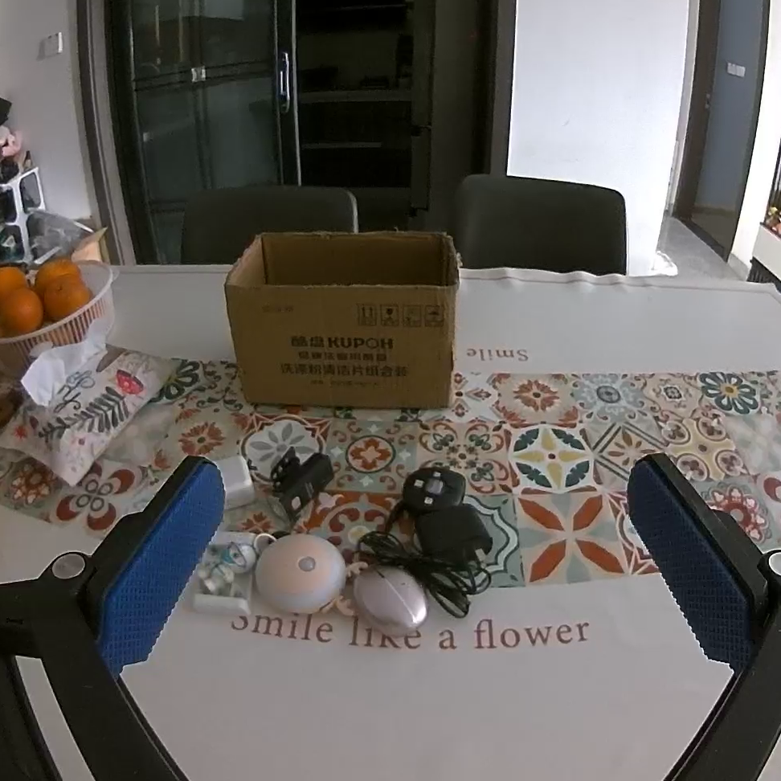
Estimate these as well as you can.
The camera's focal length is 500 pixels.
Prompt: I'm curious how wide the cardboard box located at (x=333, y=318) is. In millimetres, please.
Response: My estimate is 226 mm.

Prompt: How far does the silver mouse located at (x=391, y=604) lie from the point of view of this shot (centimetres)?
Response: Looks like 31.8 cm.

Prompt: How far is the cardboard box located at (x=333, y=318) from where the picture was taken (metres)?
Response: The camera is 0.476 m from the cardboard box located at (x=333, y=318).

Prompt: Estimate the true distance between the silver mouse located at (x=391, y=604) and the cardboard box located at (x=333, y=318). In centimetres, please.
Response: Straight line: 26.9 cm.

